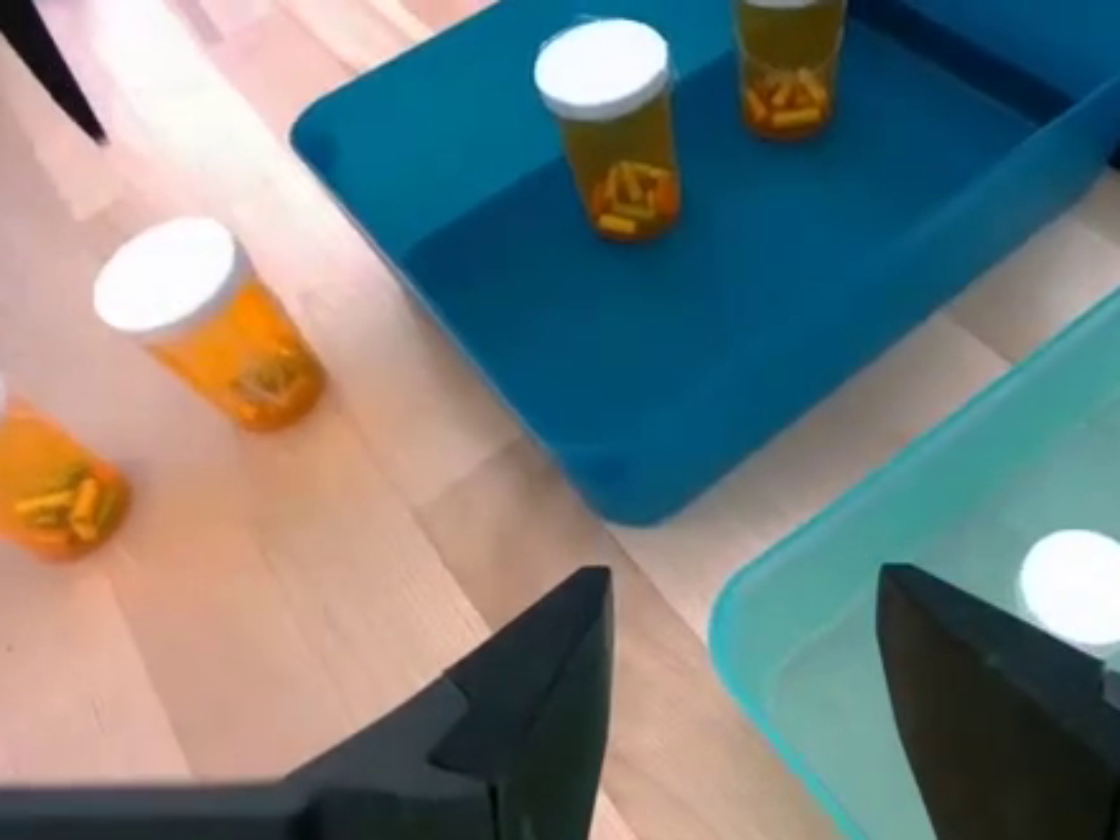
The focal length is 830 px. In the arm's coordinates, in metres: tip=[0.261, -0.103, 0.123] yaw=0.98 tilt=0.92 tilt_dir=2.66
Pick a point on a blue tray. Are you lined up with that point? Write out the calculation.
Blue tray: at (658, 347)
Spot straight below the gripper: (782, 738)
Error right in the picture ≈ -0.037 m
Error up in the picture ≈ 0.150 m
Picture right, in the arm's axes = (cos(yaw), sin(yaw)) = (cos(0.98), sin(0.98)) = (0.557, 0.830)
Picture up, in the arm's axes = (-sin(yaw), cos(yaw)) = (-0.830, 0.557)
Move = error right * picture right + error up * picture up = -0.037 * (0.557, 0.830) + 0.150 * (-0.830, 0.557) = (-0.145, 0.053) m
Target = tip + move = (0.261, -0.103) + (-0.145, 0.053) = (0.116, -0.050) m
Length of the move = sqrt((-0.145)^2 + 0.053^2) = 0.154 m
Lined up (within 0.02 m)? 0.154 >= 0.02, so no
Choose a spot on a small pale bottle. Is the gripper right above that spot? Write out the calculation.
Small pale bottle: at (1080, 576)
Spot straight below the gripper: (782, 738)
Error right in the picture ≈ 0.066 m
Error up in the picture ≈ 0.030 m
Picture right, in the arm's axes = (cos(yaw), sin(yaw)) = (cos(0.98), sin(0.98)) = (0.557, 0.830)
Picture up, in the arm's axes = (-sin(yaw), cos(yaw)) = (-0.830, 0.557)
Move = error right * picture right + error up * picture up = 0.066 * (0.557, 0.830) + 0.030 * (-0.830, 0.557) = (0.012, 0.071) m
Target = tip + move = (0.261, -0.103) + (0.012, 0.071) = (0.273, -0.032) m
Length of the move = sqrt(0.012^2 + 0.071^2) = 0.072 m
Lined up (within 0.02 m)? 0.072 >= 0.02, so no
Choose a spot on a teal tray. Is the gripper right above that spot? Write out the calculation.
Teal tray: at (1085, 446)
Spot straight below the gripper: (782, 738)
Error right in the picture ≈ 0.100 m
Error up in the picture ≈ 0.100 m
Picture right, in the arm's axes = (cos(yaw), sin(yaw)) = (cos(0.98), sin(0.98)) = (0.557, 0.830)
Picture up, in the arm's axes = (-sin(yaw), cos(yaw)) = (-0.830, 0.557)
Move = error right * picture right + error up * picture up = 0.100 * (0.557, 0.830) + 0.100 * (-0.830, 0.557) = (-0.027, 0.139) m
Target = tip + move = (0.261, -0.103) + (-0.027, 0.139) = (0.234, 0.036) m
Length of the move = sqrt((-0.027)^2 + 0.139^2) = 0.142 m
Lined up (within 0.02 m)? 0.142 >= 0.02, so no
